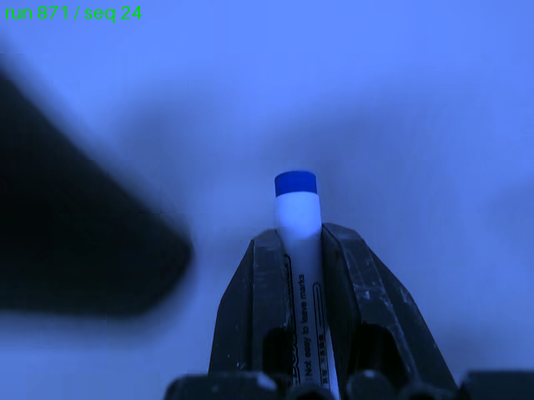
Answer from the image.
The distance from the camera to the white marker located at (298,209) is 10 centimetres.
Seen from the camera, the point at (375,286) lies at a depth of 7 centimetres.
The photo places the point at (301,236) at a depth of 10 centimetres.
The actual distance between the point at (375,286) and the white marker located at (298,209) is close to 4 centimetres.
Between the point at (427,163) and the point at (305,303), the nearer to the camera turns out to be the point at (305,303).
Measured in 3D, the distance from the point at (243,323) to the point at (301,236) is 4 centimetres.
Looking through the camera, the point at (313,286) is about 9 centimetres away.
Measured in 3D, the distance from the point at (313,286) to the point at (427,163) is 9 centimetres.
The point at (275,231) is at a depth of 10 centimetres.
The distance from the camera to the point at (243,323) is 6 centimetres.
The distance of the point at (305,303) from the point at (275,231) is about 2 centimetres.
